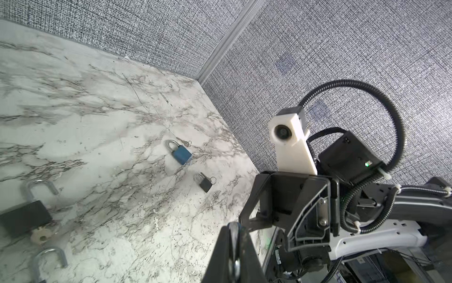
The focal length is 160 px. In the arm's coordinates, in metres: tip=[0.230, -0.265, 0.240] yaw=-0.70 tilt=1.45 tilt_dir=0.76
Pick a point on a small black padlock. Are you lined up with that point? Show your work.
Small black padlock: at (204, 181)
Where the gripper would land, going straight down: (231, 236)
Offset right in the picture ≈ 0.105 m (as if seen from straight overhead; perspective puts the point's pixel left of the landing spot)
Offset up in the picture ≈ 0.248 m
Picture right, in the arm's axes = (cos(yaw), sin(yaw)) = (cos(-0.70), sin(-0.70)) = (0.765, -0.644)
Picture up, in the arm's axes = (-sin(yaw), cos(yaw)) = (0.644, 0.765)
Move = offset right × picture right + offset up × picture up = 0.105 × (0.765, -0.644) + 0.248 × (0.644, 0.765) = (0.240, 0.122) m
New position = tip + move = (0.230, -0.265) + (0.240, 0.122) = (0.470, -0.143) m
Length of the move = √(0.240² + 0.122²) = 0.269 m
Lined up (within 0.02 m)? 0.269 ≥ 0.02, so no
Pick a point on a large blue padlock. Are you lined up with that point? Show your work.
Large blue padlock: at (181, 153)
Where the gripper would land, going straight down: (231, 236)
Offset right in the picture ≈ 0.017 m (as if seen from straight overhead; perspective puts the point's pixel left of the landing spot)
Offset up in the picture ≈ 0.277 m
Picture right, in the arm's axes = (cos(yaw), sin(yaw)) = (cos(-0.70), sin(-0.70)) = (0.765, -0.644)
Picture up, in the arm's axes = (-sin(yaw), cos(yaw)) = (0.644, 0.765)
Move = offset right × picture right + offset up × picture up = 0.017 × (0.765, -0.644) + 0.277 × (0.644, 0.765) = (0.191, 0.201) m
New position = tip + move = (0.230, -0.265) + (0.191, 0.201) = (0.421, -0.064) m
Length of the move = √(0.191² + 0.201²) = 0.277 m
Lined up (within 0.02 m)? 0.277 ≥ 0.02, so no
